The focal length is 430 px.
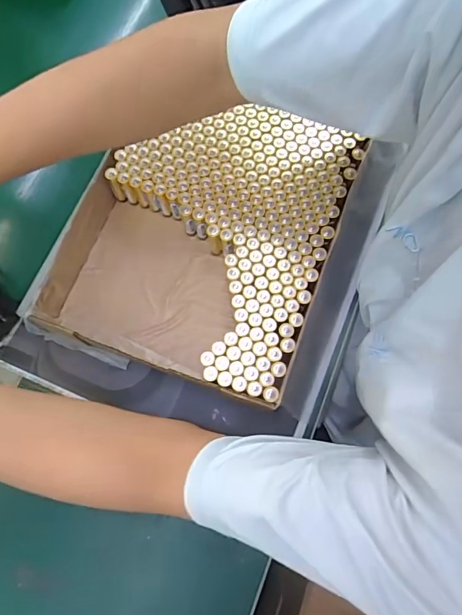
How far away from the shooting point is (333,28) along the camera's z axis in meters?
0.284

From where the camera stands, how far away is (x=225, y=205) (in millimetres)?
447

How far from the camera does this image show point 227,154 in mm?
465

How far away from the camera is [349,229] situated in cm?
44.4

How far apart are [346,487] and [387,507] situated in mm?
26

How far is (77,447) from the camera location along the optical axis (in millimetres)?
338

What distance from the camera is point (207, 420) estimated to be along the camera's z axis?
434mm

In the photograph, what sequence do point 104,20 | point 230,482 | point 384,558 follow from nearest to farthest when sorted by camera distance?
point 384,558 < point 230,482 < point 104,20

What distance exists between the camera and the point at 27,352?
18.18 inches

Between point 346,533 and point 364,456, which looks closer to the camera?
point 346,533

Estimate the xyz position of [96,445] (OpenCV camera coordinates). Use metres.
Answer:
(-0.107, 0.109, 0.343)

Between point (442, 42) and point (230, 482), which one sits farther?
point (230, 482)

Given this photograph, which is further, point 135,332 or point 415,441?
point 135,332

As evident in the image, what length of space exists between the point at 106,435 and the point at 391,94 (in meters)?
0.331

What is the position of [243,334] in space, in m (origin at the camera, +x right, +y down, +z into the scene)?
(0.012, 0.025, 0.406)

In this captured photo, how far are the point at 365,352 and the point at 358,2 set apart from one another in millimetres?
249

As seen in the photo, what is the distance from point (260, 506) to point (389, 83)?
295 millimetres

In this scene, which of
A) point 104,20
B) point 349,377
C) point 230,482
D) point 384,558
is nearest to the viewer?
point 384,558

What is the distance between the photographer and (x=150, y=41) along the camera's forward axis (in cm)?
33.4

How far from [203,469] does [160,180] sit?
0.296 meters

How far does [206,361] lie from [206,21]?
280 millimetres

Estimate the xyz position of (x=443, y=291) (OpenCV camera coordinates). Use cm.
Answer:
(13.8, -1.1, 28.3)

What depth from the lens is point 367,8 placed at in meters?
0.271
